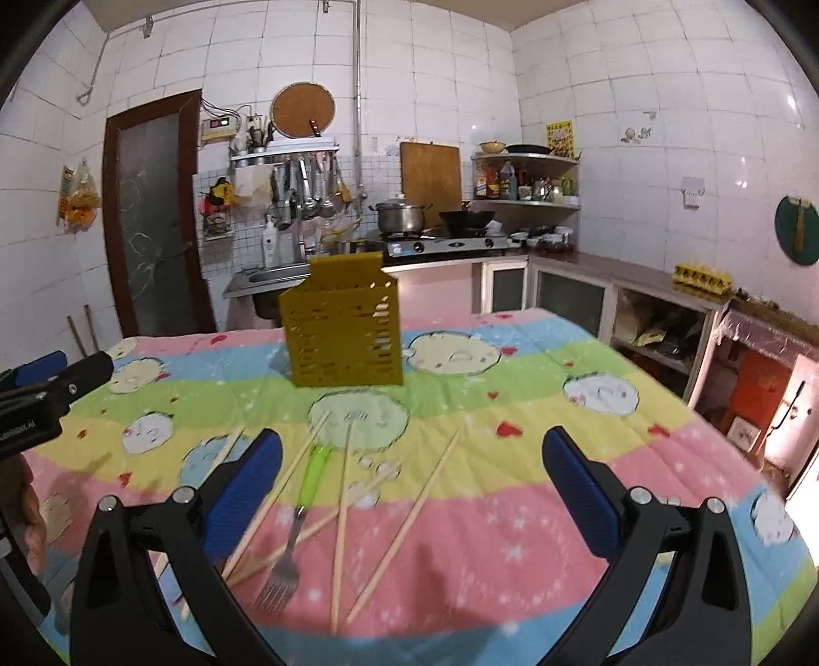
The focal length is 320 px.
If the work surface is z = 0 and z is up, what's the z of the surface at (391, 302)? 10.2 centimetres
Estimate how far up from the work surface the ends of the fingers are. 12.6 centimetres
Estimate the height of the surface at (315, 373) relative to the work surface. 1.5 centimetres
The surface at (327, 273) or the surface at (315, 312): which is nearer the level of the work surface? The surface at (315, 312)
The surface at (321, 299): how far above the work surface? 11.3 centimetres
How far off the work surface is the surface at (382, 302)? 10.2 centimetres
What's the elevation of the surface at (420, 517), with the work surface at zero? 0.0 centimetres
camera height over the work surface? 21.1 centimetres
